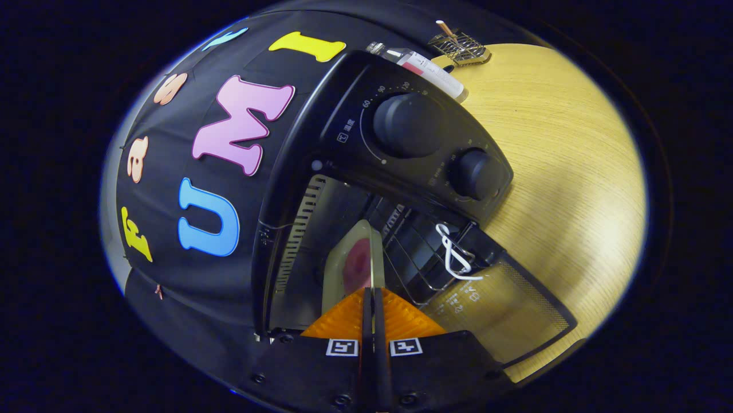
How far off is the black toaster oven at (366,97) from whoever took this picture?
7.1 cm.
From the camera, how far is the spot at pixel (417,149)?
8.0 cm.
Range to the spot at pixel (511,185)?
15.5 cm.
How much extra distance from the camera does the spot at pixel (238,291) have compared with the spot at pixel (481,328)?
51.5 cm.
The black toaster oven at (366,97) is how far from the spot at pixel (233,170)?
63.6 cm.
